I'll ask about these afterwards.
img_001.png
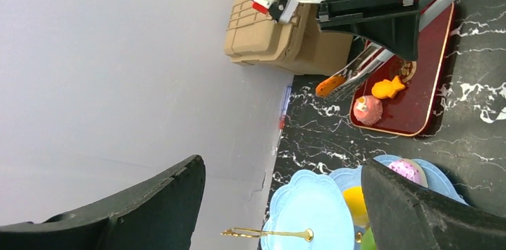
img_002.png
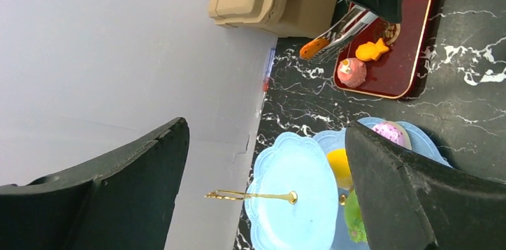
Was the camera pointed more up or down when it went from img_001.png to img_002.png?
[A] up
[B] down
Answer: [B] down
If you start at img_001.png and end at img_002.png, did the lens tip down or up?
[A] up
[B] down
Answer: [B] down
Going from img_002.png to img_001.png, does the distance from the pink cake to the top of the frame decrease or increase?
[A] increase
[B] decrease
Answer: [A] increase
